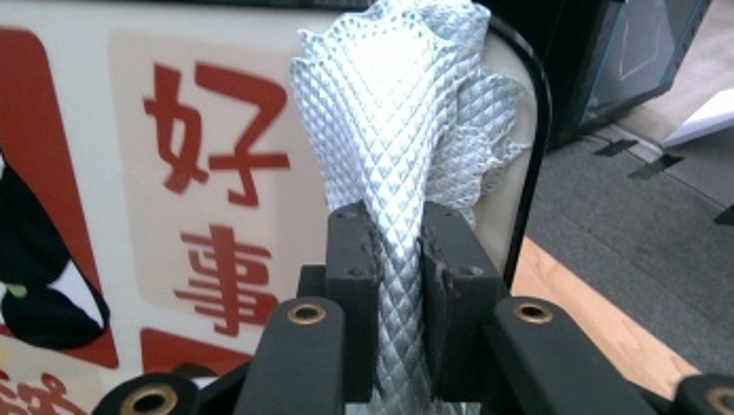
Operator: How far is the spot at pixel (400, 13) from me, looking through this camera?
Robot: 9.3 centimeters
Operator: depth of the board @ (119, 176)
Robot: 15.4 centimeters
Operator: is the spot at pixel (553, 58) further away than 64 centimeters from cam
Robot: yes
